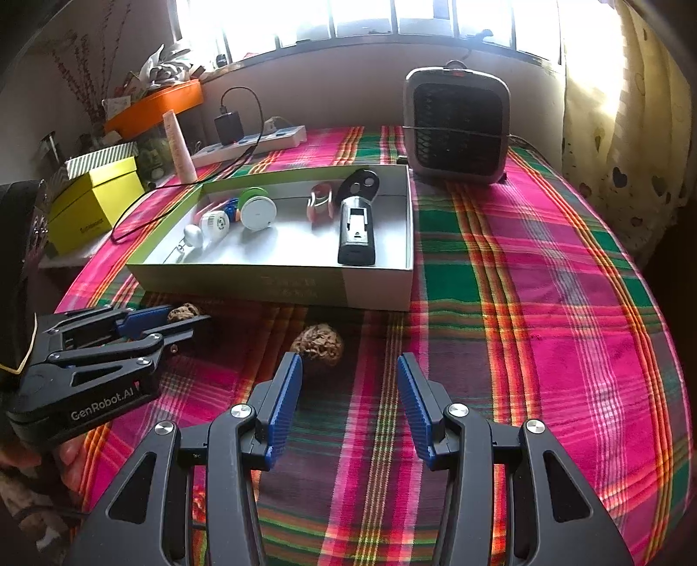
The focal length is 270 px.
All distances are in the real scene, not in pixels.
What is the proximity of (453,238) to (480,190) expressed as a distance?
0.106 metres

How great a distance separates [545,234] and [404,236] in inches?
5.70

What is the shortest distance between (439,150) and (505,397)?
9.64 inches

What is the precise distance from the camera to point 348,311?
0.168 metres

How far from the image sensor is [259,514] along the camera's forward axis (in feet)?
0.299

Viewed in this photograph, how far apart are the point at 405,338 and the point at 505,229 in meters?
0.150

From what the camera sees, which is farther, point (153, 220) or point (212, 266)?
point (153, 220)

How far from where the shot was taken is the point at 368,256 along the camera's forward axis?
18.5cm

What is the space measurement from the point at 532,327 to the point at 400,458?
11.5 centimetres

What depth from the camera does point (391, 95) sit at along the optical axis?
0.474 metres

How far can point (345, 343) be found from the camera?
0.154 metres

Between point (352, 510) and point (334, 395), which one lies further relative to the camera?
point (334, 395)

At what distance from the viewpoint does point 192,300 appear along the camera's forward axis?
0.191 m

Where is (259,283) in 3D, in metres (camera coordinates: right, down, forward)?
(-0.055, -0.005, 0.165)

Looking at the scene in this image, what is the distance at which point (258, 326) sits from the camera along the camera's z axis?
169 mm

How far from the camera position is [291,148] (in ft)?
1.380

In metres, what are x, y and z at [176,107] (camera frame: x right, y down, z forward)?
(-0.394, -0.428, 0.417)

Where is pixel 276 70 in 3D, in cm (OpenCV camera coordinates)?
(-16.7, -53.0, 46.3)

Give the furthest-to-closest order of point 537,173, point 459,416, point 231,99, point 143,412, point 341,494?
point 231,99 → point 537,173 → point 143,412 → point 341,494 → point 459,416

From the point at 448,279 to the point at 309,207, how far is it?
0.133 m

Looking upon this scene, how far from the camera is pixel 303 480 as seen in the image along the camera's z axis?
104 mm

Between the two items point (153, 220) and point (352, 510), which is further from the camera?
point (153, 220)

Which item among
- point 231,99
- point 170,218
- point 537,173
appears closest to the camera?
point 170,218
